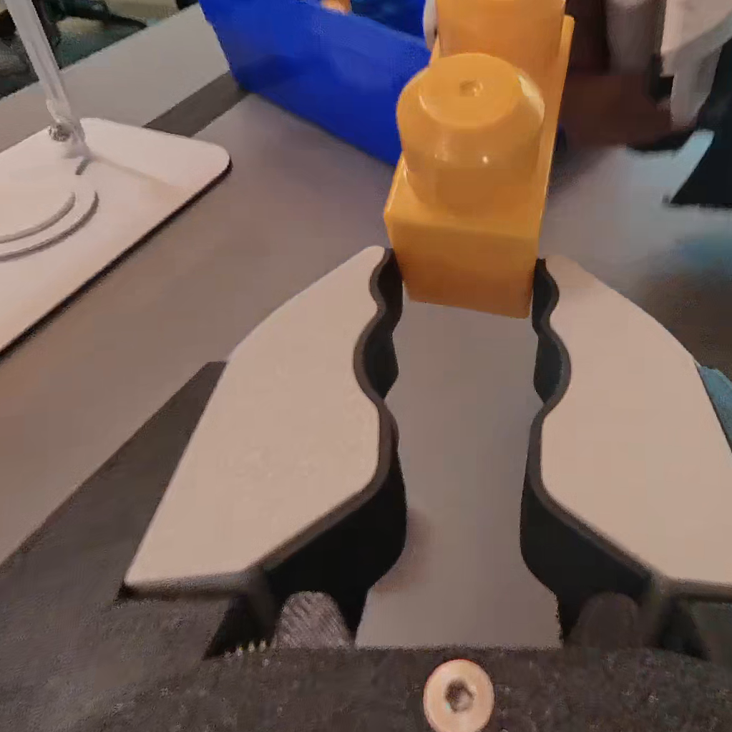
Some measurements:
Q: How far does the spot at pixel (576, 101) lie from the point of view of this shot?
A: around 20.6 centimetres
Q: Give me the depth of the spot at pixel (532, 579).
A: around 21.1 centimetres
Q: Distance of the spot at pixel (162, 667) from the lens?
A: around 6.2 centimetres
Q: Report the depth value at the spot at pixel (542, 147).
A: around 10.8 centimetres
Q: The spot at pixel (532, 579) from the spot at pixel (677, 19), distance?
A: around 18.4 centimetres
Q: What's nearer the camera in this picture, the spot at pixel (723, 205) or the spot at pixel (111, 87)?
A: the spot at pixel (723, 205)
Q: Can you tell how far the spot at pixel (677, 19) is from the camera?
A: around 10.8 centimetres
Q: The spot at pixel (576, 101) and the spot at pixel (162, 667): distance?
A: around 22.1 centimetres
